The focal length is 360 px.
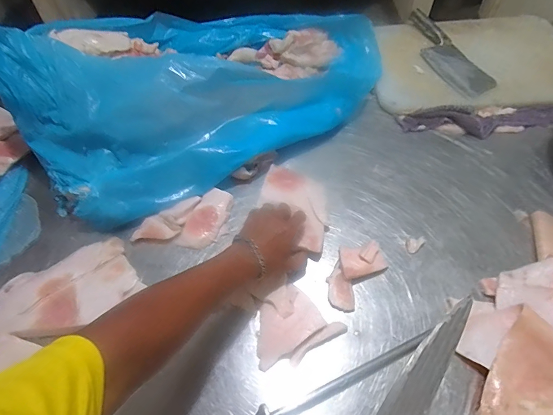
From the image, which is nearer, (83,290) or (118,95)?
(83,290)

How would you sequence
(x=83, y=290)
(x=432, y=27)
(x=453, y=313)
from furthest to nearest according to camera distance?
1. (x=432, y=27)
2. (x=83, y=290)
3. (x=453, y=313)

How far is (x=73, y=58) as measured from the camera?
0.61 metres

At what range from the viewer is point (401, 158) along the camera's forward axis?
0.71 meters

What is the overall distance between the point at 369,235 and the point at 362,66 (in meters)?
0.42

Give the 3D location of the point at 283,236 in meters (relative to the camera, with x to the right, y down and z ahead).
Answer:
(0.009, 0.042, 0.512)

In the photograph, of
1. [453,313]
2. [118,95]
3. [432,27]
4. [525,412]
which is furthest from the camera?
[432,27]

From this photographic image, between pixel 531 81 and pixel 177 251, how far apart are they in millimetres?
799

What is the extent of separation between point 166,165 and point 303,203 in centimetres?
24.8

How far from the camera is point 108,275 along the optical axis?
54.3 cm

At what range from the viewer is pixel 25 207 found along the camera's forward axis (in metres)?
0.68

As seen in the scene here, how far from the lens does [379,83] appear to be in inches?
30.92

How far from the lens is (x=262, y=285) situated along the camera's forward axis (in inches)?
21.48

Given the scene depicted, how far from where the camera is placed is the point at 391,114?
2.537 feet

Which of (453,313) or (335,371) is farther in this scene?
(335,371)

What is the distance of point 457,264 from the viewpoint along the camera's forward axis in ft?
1.89

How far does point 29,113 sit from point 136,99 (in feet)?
0.65

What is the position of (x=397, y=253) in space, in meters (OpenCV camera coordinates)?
(0.195, 0.075, 0.587)

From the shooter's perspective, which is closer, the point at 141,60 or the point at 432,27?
the point at 141,60

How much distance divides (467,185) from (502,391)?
13.94 inches

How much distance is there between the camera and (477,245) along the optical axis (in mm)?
598

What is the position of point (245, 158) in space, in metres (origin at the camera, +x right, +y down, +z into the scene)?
(-0.056, -0.089, 0.648)

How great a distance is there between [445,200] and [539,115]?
312mm
